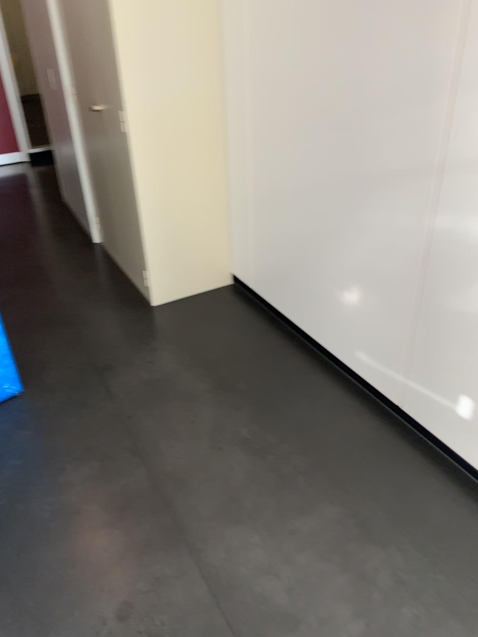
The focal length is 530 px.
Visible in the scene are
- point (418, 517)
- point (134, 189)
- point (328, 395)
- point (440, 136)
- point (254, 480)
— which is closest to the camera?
point (440, 136)

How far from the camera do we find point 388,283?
1.89m

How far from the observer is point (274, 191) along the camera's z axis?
2.41m

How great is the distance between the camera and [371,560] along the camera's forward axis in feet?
5.14

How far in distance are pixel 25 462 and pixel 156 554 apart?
0.66 meters

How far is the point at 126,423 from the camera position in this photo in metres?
2.11

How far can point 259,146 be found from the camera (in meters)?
2.41

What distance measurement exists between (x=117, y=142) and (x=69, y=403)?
1273 mm

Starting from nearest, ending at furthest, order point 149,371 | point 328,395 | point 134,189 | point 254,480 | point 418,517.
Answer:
point 418,517
point 254,480
point 328,395
point 149,371
point 134,189

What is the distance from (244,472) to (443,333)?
32.7 inches

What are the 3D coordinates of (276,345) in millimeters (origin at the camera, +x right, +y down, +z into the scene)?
(174, 140, 2531)

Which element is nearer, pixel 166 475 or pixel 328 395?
pixel 166 475

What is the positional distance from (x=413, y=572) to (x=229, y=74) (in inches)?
84.3

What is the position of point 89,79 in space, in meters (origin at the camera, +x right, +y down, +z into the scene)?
(-0.79, -1.24, 2.77)

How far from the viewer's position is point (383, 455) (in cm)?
192

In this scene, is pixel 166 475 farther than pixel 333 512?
Yes

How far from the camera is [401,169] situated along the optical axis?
169 centimetres

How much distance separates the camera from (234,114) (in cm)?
251

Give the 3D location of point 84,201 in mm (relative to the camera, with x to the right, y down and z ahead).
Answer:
(-1060, -786, 3607)

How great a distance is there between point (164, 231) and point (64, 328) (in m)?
0.71

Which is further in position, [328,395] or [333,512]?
[328,395]

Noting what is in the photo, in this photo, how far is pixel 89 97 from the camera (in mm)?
2863

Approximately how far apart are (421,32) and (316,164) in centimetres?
66
